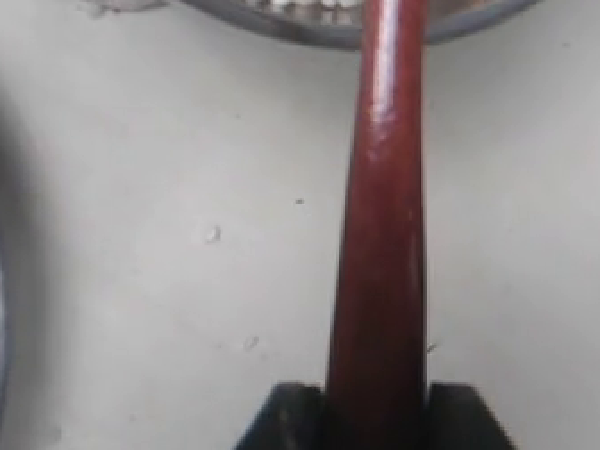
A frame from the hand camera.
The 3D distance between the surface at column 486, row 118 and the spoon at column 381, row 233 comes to 12.7 cm.
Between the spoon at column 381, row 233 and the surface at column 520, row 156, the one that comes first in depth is the spoon at column 381, row 233.
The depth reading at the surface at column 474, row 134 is 22.3 cm.
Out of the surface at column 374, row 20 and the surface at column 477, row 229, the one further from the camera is the surface at column 477, row 229.
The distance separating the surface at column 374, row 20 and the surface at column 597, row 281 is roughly 18.3 cm.
